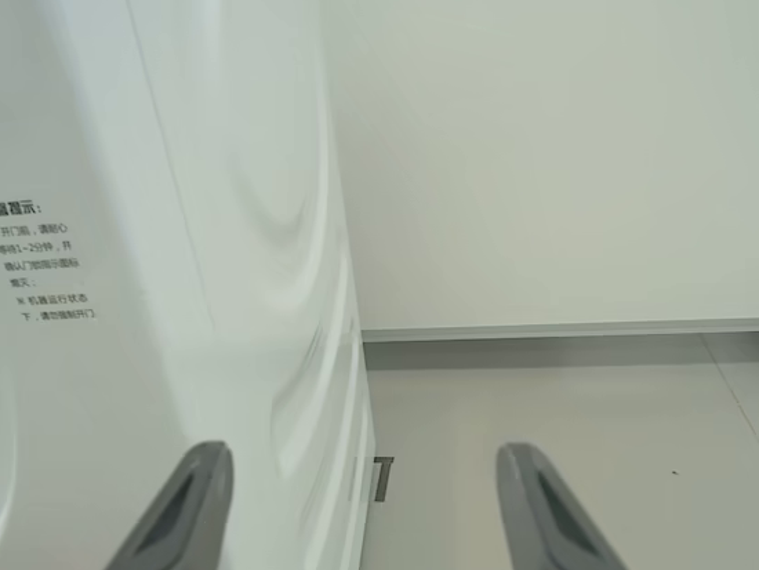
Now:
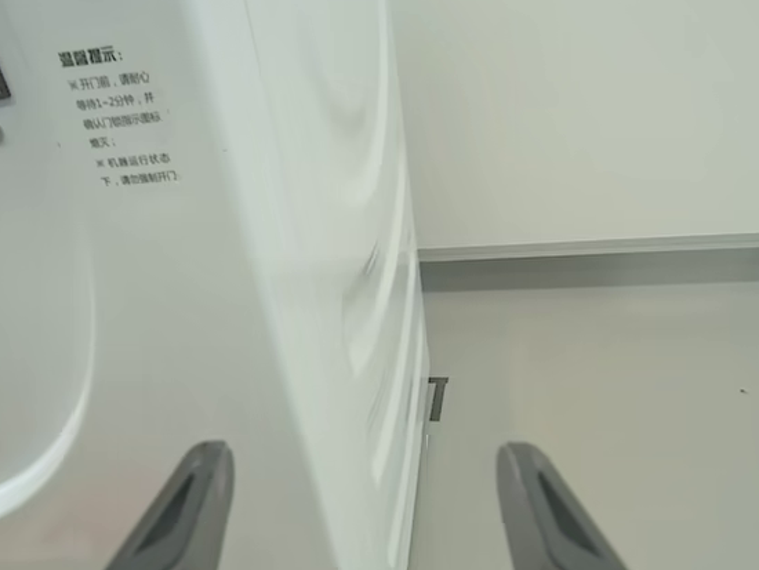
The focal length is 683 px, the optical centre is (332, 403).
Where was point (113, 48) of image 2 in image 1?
[33, 202]
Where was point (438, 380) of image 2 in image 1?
[383, 459]
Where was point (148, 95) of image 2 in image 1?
[66, 244]
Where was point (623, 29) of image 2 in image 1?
[554, 132]
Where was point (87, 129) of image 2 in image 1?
[8, 270]
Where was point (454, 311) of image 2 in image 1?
[400, 389]
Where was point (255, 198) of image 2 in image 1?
[173, 330]
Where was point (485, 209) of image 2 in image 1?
[429, 293]
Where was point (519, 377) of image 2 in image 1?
[462, 457]
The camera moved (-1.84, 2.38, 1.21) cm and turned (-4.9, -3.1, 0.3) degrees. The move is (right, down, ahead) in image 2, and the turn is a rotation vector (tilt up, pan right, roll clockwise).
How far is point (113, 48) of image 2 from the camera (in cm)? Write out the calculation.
Same point in image 1: (33, 202)
Lens distortion: small
Without the rotation = (33, 202) rotated by (4.9, 3.1, -0.3) degrees = (67, 144)
Disparity in y = 144 - 48 = 96 px
Pixels from centre = 144 - 403 = -259 px
Depth = (focal length × move down - pixels from centre × move ahead) / disparity = (683 × 2.38 - (-259) × 1.21) / 96 = (1625.54 - (-313.39)) / 96 = 1938.93 / 96 = 20.2 cm
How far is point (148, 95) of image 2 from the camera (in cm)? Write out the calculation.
Same point in image 1: (66, 244)
Lens distortion: small
Without the rotation = (66, 244) rotated by (4.9, 3.1, -0.3) degrees = (101, 186)
Disparity in y = 186 - 95 = 91 px
Pixels from centre = 186 - 403 = -217 px
Depth = (focal length × move down - pixels from centre × move ahead) / disparity = (683 × 2.38 - (-217) × 1.21) / 91 = (1625.54 - (-262.57)) / 91 = 1888.11 / 91 = 20.7 cm
